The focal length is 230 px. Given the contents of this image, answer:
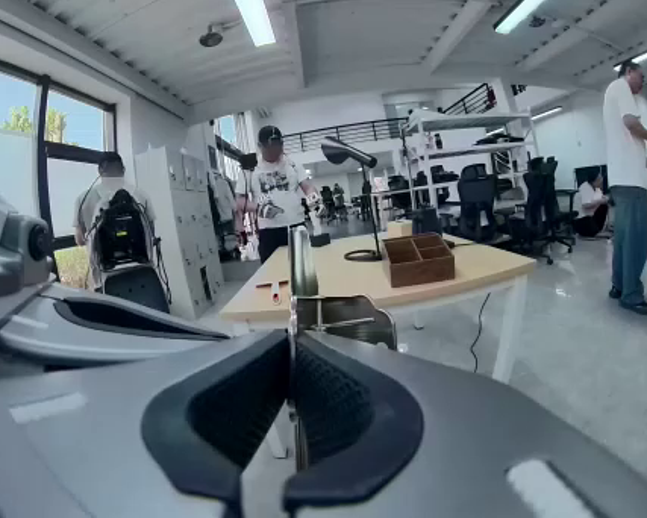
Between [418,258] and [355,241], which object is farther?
[355,241]

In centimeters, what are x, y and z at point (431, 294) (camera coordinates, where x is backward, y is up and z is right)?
(-113.6, -18.7, 54.2)

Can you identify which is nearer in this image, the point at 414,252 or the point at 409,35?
the point at 414,252

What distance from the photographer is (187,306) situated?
3.967 m

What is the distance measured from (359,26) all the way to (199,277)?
242.28 inches

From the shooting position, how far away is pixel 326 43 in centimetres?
359.5

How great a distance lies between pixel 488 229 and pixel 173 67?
7359mm

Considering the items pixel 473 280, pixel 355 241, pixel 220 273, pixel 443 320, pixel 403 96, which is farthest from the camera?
pixel 403 96

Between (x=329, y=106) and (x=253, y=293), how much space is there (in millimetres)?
12125

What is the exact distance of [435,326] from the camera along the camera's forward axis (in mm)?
2983

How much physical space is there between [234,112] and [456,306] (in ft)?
21.413

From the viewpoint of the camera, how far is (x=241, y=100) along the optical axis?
4825 mm

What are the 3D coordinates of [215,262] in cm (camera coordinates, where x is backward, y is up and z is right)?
(-512.3, -14.0, -255.7)

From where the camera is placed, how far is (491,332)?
2.538m

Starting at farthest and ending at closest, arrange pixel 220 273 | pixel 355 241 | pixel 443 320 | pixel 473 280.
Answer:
pixel 220 273, pixel 443 320, pixel 355 241, pixel 473 280

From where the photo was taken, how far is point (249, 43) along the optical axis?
308.8 cm

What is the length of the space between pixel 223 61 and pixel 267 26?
1949 mm

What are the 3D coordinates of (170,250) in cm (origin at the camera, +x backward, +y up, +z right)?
(-369.4, 8.4, -282.0)

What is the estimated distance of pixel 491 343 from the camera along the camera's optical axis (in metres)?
2.380

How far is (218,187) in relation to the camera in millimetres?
6225

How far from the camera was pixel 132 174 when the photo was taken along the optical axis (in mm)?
3306

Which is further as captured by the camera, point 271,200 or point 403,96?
point 403,96

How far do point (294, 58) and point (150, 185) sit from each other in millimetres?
3857
